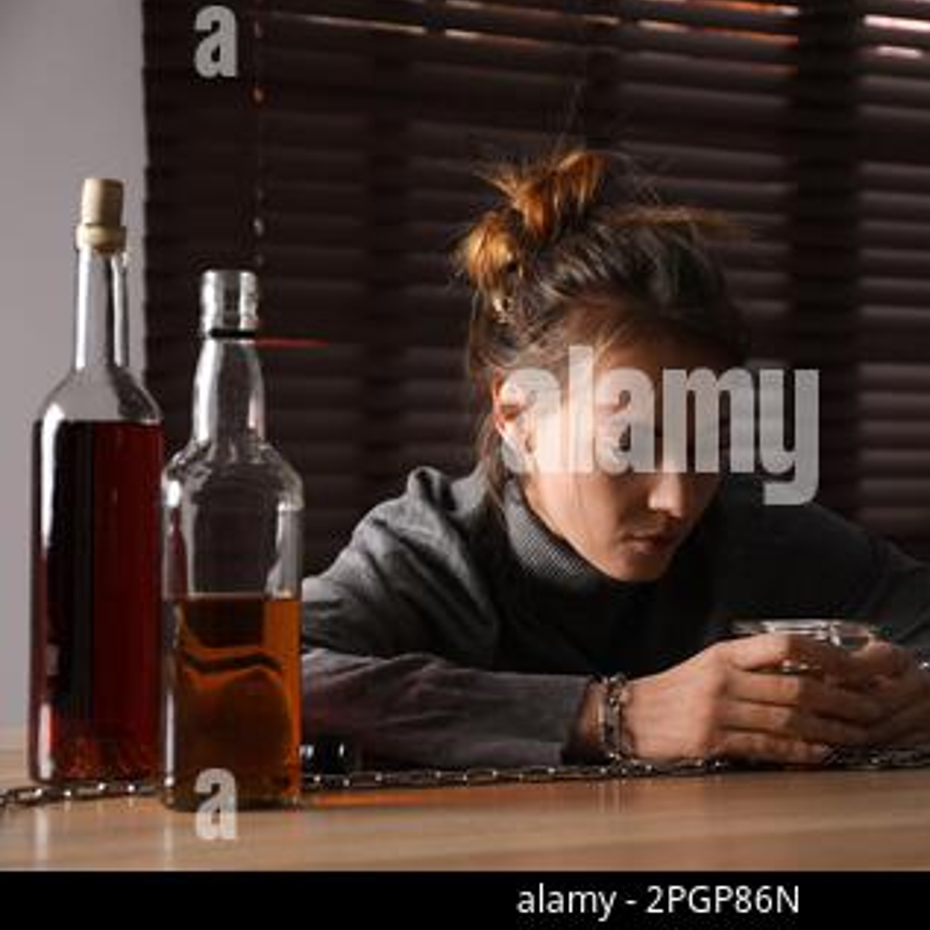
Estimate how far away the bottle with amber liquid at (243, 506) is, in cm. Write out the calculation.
Opposite edges: (233, 269), (239, 805)
True size ≈ 27.5 cm
Apparent size = √((239 - 233)² + (805 - 269)²) = 536 px
Focal length ≈ 1820 px
Distance = focal length · true size / apparent size = 1820 · 27.5 / 536 = 93.4 cm
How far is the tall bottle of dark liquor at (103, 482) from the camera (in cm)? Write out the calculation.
Opposite edges: (103, 178), (92, 782)
True size ≈ 34.2 cm
Apparent size = √((103 - 92)² + (782 - 178)²) = 604 px
Distance = focal length · true size / apparent size = 1820 · 34.2 / 604 = 103.1 cm
